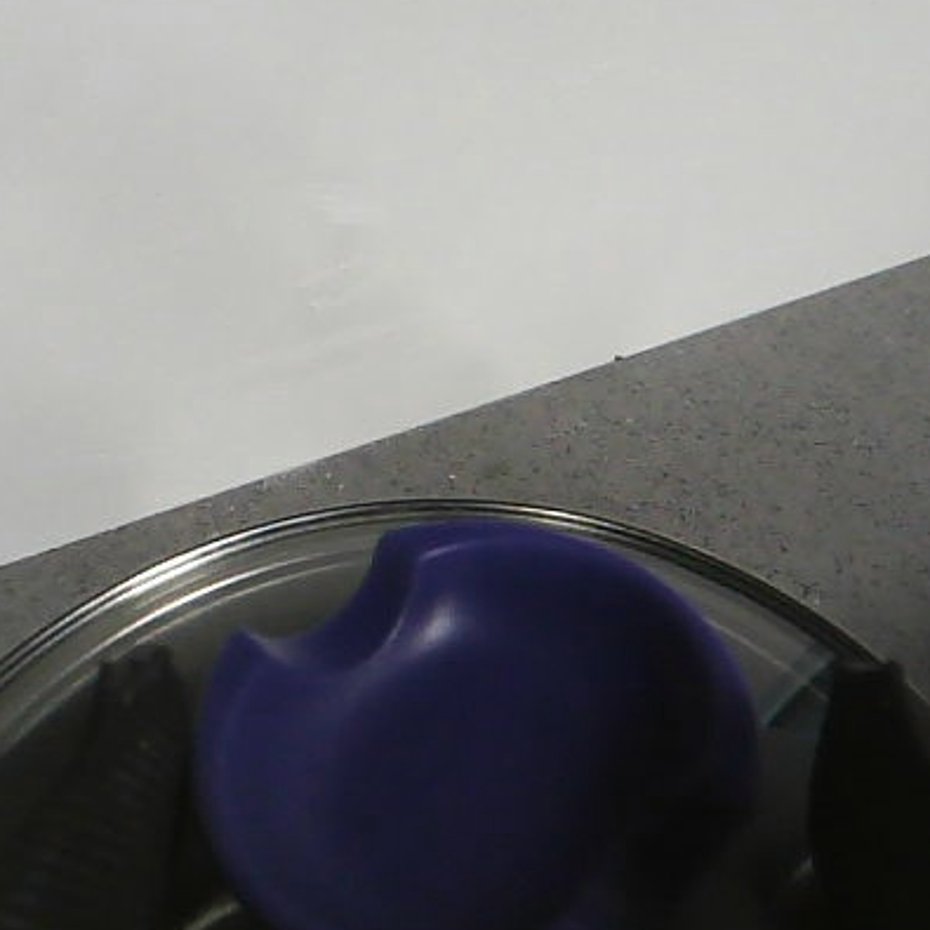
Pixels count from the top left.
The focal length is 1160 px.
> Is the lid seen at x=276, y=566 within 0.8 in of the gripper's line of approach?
no
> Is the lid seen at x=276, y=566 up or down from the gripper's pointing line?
down
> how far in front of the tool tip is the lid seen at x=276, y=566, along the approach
3.4 in
